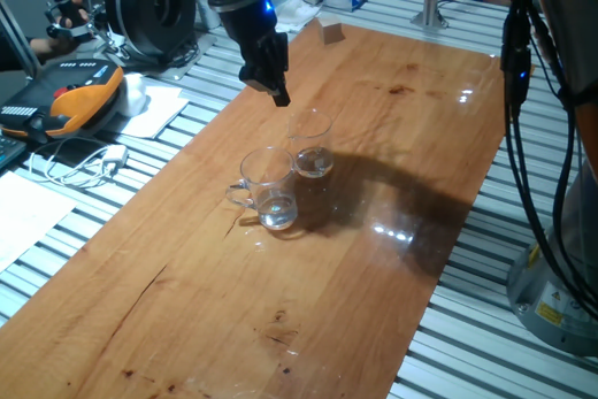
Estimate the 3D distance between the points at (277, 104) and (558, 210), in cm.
44.0
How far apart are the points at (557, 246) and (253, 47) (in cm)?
49.4
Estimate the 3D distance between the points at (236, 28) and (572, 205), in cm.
50.6
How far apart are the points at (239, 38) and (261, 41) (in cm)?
3.7
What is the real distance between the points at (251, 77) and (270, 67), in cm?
4.5
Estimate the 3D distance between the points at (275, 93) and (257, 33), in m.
0.11
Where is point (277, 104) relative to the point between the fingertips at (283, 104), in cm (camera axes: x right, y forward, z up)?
-0.7, -1.8, -0.4
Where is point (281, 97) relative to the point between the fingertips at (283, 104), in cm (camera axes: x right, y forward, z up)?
-0.1, -2.2, 0.7
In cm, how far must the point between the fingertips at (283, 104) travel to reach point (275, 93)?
3.5
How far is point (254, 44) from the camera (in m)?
0.74
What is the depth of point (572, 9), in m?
0.47
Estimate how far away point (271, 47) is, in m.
0.78
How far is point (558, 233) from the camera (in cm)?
69.3
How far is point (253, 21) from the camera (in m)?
0.72
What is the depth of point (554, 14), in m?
0.50
